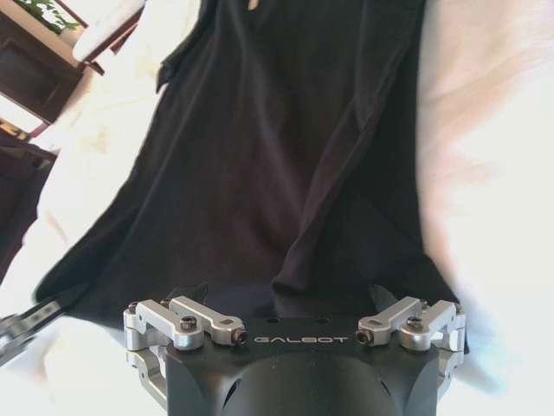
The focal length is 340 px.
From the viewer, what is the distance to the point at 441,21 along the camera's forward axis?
0.26 metres

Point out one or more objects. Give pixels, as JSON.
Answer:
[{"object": "shirt", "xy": [286, 147]}]

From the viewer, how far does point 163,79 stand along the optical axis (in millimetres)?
518

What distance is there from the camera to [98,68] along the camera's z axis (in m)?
3.52

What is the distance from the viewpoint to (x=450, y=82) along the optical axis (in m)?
0.23

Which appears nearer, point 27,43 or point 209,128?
point 209,128

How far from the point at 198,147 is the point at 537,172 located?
29.8 centimetres

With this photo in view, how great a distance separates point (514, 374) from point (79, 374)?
403 millimetres

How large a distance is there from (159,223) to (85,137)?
0.34 m

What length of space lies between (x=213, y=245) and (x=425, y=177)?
17.8 centimetres

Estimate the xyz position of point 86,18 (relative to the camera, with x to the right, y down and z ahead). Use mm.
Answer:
(-2125, -2186, 3816)

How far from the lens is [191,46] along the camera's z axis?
0.51 meters

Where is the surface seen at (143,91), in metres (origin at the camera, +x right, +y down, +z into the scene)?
(-0.230, -0.212, 0.597)

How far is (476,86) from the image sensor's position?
0.22 metres

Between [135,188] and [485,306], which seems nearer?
[485,306]

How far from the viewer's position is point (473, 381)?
165 mm

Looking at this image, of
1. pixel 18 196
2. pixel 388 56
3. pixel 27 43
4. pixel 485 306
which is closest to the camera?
pixel 485 306

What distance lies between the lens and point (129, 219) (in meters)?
0.39
